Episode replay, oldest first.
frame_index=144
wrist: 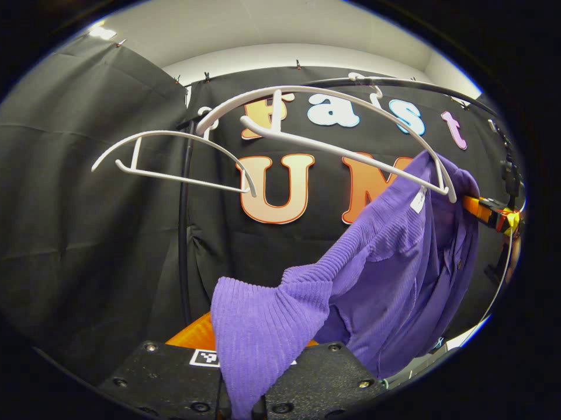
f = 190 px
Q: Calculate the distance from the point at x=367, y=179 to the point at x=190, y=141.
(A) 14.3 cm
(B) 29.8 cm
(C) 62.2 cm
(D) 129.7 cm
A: C
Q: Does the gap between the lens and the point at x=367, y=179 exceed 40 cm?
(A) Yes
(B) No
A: A
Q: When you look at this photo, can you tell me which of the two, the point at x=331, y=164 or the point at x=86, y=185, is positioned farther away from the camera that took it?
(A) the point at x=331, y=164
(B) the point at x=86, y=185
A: A
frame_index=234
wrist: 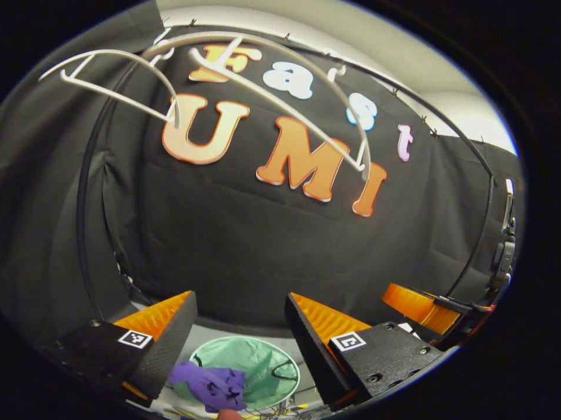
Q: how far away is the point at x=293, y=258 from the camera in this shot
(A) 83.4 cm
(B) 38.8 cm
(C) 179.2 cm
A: A
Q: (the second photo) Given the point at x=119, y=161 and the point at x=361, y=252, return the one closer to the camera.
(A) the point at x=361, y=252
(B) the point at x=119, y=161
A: B
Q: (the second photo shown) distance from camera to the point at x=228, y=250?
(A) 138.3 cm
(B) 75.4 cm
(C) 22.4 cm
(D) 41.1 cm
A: B
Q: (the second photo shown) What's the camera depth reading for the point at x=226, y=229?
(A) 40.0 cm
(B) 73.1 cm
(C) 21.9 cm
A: B
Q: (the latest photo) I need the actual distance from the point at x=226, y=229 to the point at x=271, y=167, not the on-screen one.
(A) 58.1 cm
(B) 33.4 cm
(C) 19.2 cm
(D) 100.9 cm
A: B
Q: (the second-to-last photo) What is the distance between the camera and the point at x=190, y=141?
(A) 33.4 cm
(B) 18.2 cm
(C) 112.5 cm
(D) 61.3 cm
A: A
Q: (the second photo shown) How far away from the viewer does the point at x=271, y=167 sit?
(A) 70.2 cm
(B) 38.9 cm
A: A
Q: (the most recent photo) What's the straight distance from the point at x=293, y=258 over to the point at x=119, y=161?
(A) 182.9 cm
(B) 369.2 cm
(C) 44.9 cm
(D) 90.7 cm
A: D
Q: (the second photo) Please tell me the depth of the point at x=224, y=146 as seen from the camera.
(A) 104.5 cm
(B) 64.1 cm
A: B
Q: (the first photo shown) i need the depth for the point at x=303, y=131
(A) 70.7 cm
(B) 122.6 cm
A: A
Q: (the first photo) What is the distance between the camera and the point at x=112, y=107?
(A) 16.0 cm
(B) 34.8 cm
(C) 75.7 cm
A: B
